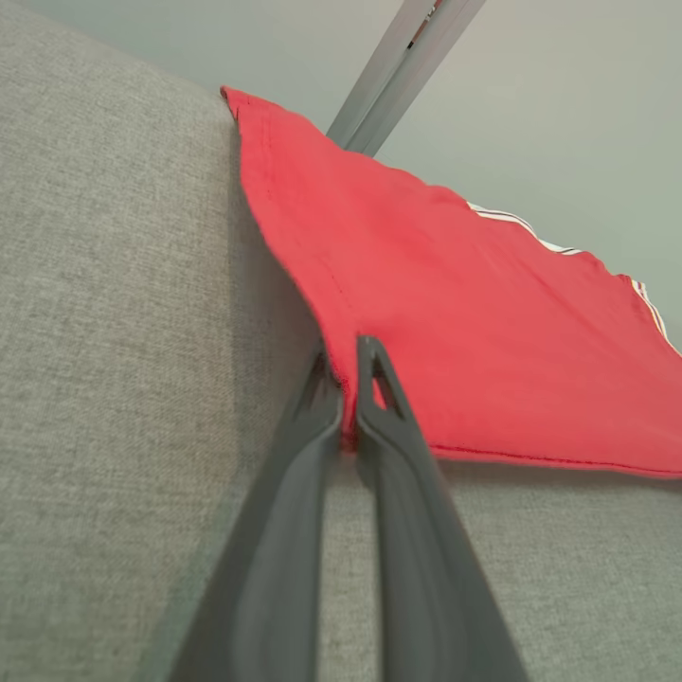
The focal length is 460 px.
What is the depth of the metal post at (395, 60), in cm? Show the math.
Physical size: about 7.3 cm
Edge pixels: (377, 47), (426, 82)
Size in pixels = sqrt((426 - 377)^2 + (82 - 47)^2) = 60 px
Depth = focal length * physical size / size in pixels = 460 * 7.3 / 60 = 56.0 cm
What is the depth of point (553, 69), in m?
0.555
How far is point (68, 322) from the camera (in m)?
0.125
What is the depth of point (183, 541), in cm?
10.7
